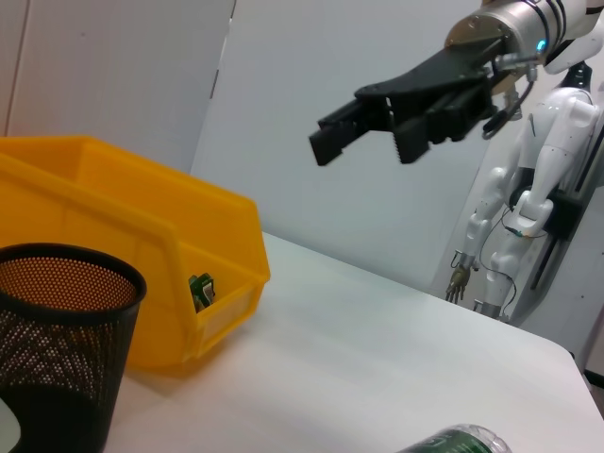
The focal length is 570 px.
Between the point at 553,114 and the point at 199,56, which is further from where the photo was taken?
the point at 553,114

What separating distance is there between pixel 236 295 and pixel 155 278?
8.2 cm

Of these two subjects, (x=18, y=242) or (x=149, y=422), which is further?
(x=18, y=242)

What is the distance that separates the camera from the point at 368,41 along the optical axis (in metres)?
0.782

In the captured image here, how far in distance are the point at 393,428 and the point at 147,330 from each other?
0.206 m

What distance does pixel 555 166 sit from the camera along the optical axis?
1772 millimetres

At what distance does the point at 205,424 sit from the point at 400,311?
14.56 inches

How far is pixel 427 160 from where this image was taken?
791 millimetres

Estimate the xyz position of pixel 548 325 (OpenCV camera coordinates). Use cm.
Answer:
(87.3, 33.3, 200.2)

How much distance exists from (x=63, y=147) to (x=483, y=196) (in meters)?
1.980

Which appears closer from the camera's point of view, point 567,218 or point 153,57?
point 153,57

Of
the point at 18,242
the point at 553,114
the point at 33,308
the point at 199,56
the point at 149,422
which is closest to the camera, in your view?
the point at 33,308

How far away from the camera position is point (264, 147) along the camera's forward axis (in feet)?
2.779

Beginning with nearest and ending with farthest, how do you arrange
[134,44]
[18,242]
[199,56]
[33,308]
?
1. [33,308]
2. [18,242]
3. [134,44]
4. [199,56]

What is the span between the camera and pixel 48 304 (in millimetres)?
346

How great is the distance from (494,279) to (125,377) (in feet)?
5.123

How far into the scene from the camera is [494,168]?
2.294 m

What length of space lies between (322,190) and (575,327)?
1523 millimetres

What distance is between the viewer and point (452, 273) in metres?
2.446

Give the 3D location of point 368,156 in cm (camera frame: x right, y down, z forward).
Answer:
(10.3, -10.3, 81.0)

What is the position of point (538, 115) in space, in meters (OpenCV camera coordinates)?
(0.787, -0.368, 1.882)

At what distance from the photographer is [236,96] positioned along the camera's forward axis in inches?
33.18

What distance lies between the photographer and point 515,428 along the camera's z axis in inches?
20.43
